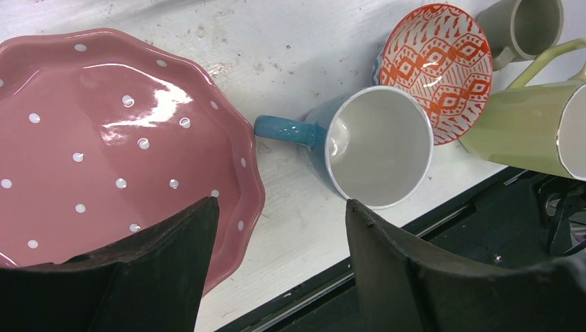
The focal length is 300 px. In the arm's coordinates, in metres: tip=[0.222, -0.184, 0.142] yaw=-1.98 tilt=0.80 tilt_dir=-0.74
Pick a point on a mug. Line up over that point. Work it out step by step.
Mug: pixel (365, 134)
Where the gripper would land: (256, 181)
Offset right in the image ≈ 0.109 m
Offset up in the image ≈ 0.031 m
Image right, in the arm's axes = (cos(yaw), sin(yaw)) = (cos(-1.98), sin(-1.98)) = (-0.398, -0.917)
Image up, in the arm's axes = (-sin(yaw), cos(yaw)) = (0.917, -0.398)
Move = offset right × image right + offset up × image up = 0.109 × (-0.398, -0.917) + 0.031 × (0.917, -0.398) = (-0.015, -0.112) m
Goal = tip + move = (0.222, -0.184) + (-0.015, -0.112) = (0.207, -0.296) m
Length of the move = √((-0.015)² + (-0.112)²) = 0.113 m
Lined up before moving (within 0.02 m)? 0.113 ≥ 0.02, so no
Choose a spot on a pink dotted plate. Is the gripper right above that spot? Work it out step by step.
Pink dotted plate: pixel (127, 136)
Where the gripper would land: (256, 181)
Offset right in the image ≈ -0.084 m
Offset up in the image ≈ 0.032 m
Image right, in the arm's axes = (cos(yaw), sin(yaw)) = (cos(-1.98), sin(-1.98)) = (-0.398, -0.917)
Image up, in the arm's axes = (-sin(yaw), cos(yaw)) = (0.917, -0.398)
Move = offset right × image right + offset up × image up = -0.084 × (-0.398, -0.917) + 0.032 × (0.917, -0.398) = (0.063, 0.064) m
Goal = tip + move = (0.222, -0.184) + (0.063, 0.064) = (0.285, -0.120) m
Length of the move = √(0.063² + 0.064²) = 0.090 m
Lined up (within 0.02 m)? 0.090 ≥ 0.02, so no
